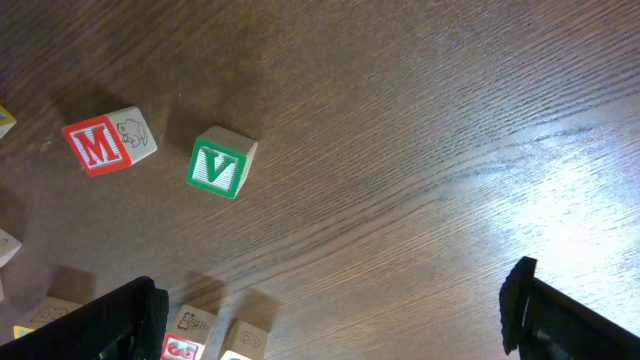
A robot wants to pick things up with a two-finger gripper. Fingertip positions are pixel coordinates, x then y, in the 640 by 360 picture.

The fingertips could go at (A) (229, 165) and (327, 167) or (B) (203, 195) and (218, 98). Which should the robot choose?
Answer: B

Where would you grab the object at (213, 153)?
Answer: [[187, 141], [267, 171]]

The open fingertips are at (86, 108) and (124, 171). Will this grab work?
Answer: Yes

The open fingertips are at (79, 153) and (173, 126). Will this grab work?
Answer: Yes

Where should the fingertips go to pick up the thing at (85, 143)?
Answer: [[100, 93], [134, 177]]

